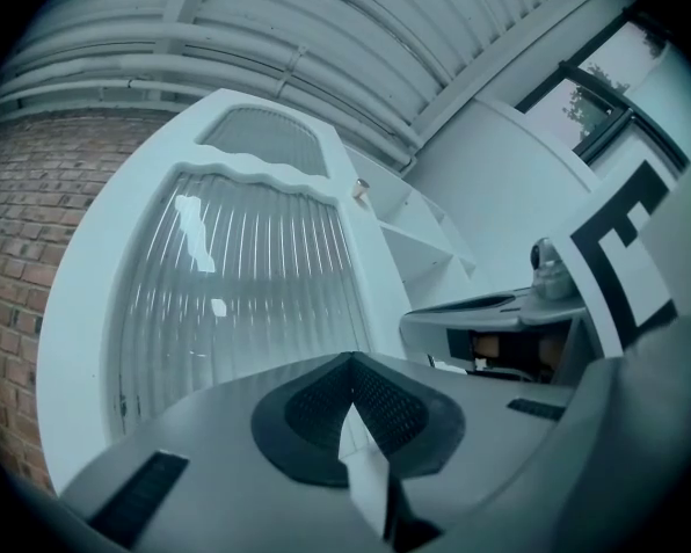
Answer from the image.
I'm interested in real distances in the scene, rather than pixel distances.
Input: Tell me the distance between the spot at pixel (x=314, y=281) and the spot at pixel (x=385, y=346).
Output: 8.4cm
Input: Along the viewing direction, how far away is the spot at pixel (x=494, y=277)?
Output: 81.3cm
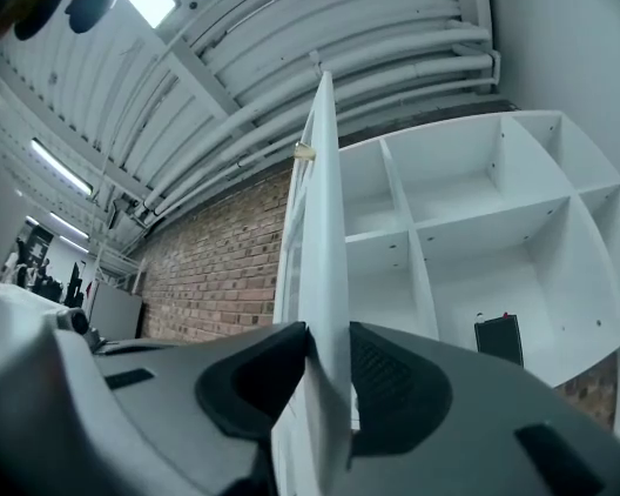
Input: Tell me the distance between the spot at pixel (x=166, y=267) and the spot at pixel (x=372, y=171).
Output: 199.8cm
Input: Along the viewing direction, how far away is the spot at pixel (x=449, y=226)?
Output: 27.5cm
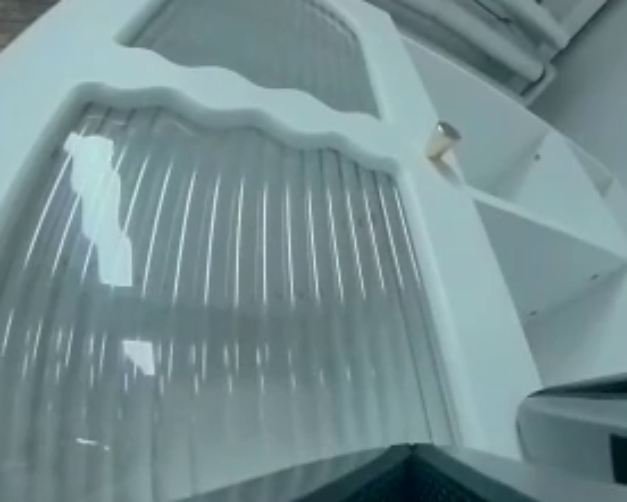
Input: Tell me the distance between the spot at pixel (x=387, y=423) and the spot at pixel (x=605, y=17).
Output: 166.4cm
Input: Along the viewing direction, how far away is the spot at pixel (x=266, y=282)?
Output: 15.3cm
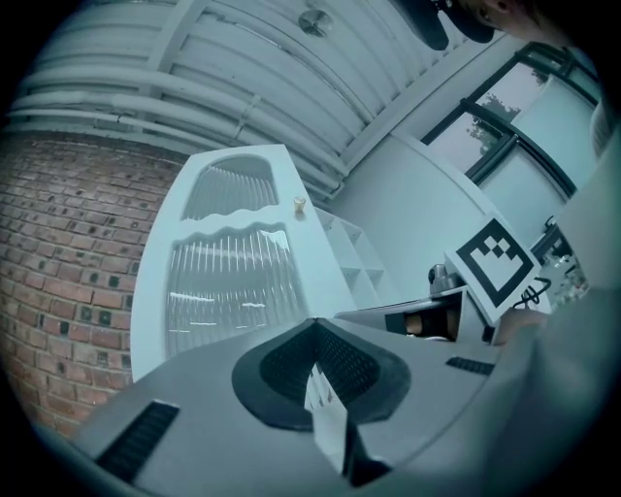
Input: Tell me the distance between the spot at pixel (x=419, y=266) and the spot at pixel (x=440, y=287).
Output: 103.3cm
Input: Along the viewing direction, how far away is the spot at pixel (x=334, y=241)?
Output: 76.2cm
